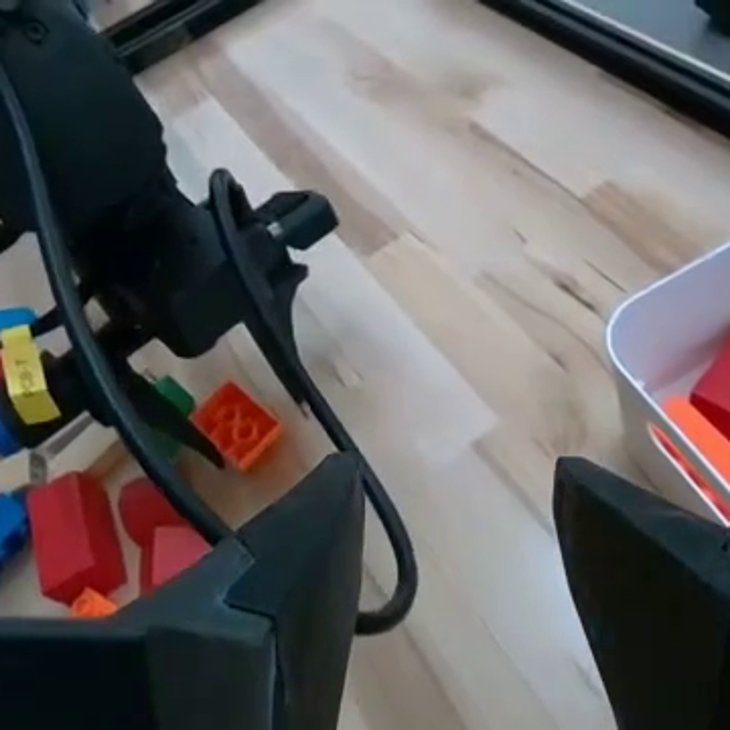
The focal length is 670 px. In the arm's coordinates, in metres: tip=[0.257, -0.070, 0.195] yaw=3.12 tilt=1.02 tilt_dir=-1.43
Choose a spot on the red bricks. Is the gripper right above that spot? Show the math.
Red bricks: at (78, 532)
Spot straight below the gripper: (556, 703)
Offset right in the picture ≈ -0.222 m
Offset up in the picture ≈ 0.080 m
Picture right, in the arm's axes = (cos(yaw), sin(yaw)) = (cos(3.12), sin(3.12)) = (-1.000, 0.022)
Picture up, in the arm's axes = (-sin(yaw), cos(yaw)) = (-0.022, -1.000)
Move = offset right × picture right + offset up × picture up = -0.222 × (-1.000, 0.022) + 0.080 × (-0.022, -1.000) = (0.220, -0.085) m
Goal = tip + move = (0.257, -0.070) + (0.220, -0.085) = (0.477, -0.155) m
Length of the move = √(0.220² + (-0.085)²) = 0.236 m
Lined up (within 0.02 m)? 0.236 ≥ 0.02, so no
